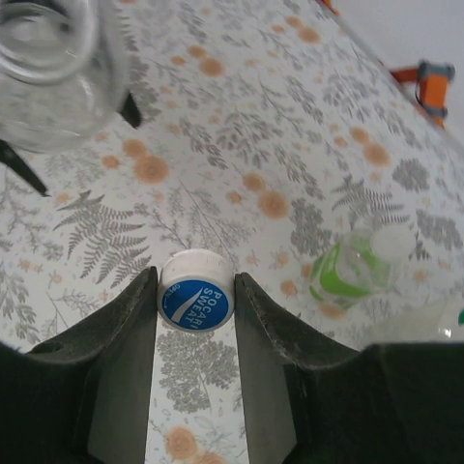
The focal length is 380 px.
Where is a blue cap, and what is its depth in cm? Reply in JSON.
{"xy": [195, 304], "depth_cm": 13.6}
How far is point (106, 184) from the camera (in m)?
0.504
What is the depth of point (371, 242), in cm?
35.5
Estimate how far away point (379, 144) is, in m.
0.585
